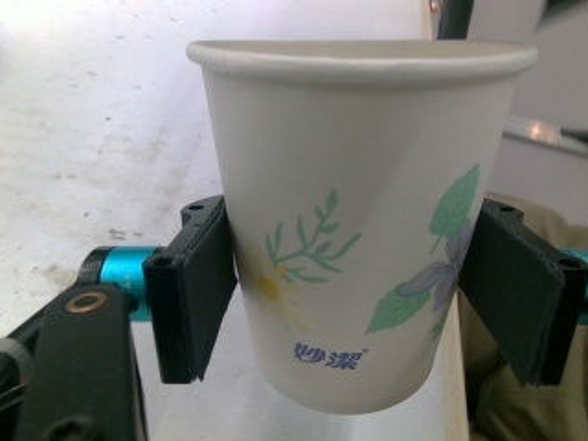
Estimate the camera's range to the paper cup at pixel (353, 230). ~7.0 centimeters
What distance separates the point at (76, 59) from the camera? ~26.9 centimeters
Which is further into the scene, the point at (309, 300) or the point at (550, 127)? the point at (550, 127)
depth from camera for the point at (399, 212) ~6.8 centimeters
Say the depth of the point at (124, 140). ~23.5 centimeters
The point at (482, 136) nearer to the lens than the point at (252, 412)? yes
